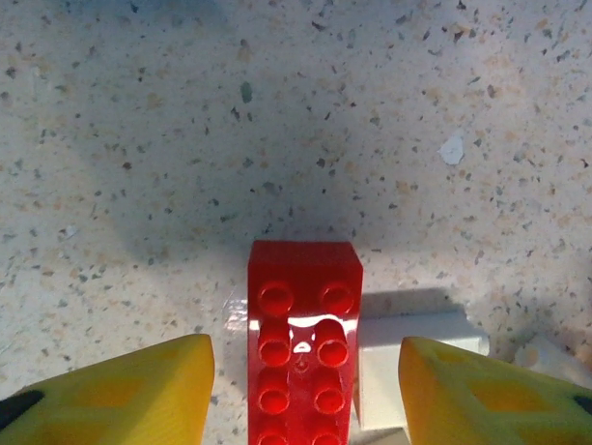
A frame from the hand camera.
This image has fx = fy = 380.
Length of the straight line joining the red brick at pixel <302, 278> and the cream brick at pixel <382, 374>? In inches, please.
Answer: 1.7 in
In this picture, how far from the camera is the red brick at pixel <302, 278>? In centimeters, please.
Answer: 10.1 cm
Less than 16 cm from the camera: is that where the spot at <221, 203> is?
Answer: Yes
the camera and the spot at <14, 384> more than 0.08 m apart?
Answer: Yes
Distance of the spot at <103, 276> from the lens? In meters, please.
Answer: 0.120 m
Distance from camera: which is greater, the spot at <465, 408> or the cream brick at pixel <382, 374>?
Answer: The cream brick at pixel <382, 374>
